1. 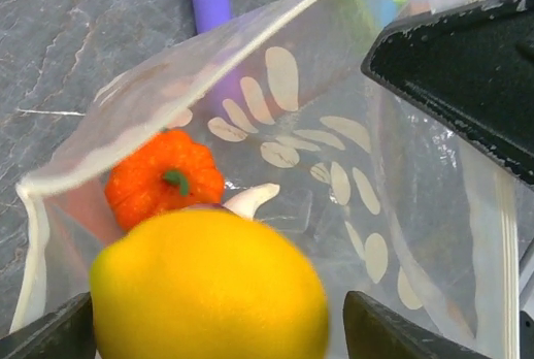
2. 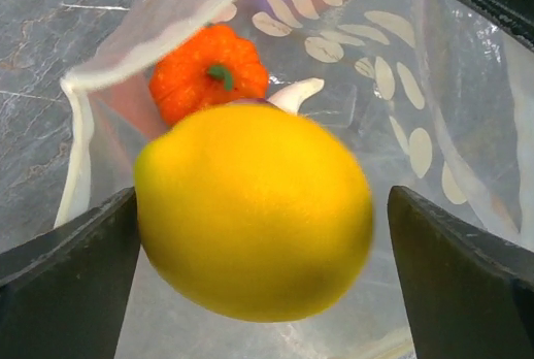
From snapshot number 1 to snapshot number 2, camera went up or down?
down

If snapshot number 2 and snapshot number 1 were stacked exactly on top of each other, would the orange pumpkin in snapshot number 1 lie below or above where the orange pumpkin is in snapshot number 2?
below

